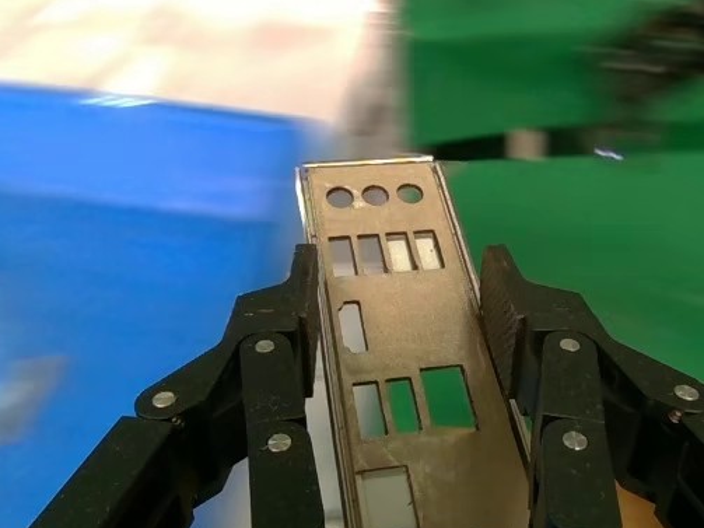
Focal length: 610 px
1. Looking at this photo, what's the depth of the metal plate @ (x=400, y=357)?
approx. 16cm
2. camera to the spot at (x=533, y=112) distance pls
approx. 128cm
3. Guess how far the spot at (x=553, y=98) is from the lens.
approx. 125cm
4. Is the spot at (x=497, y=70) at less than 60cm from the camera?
no
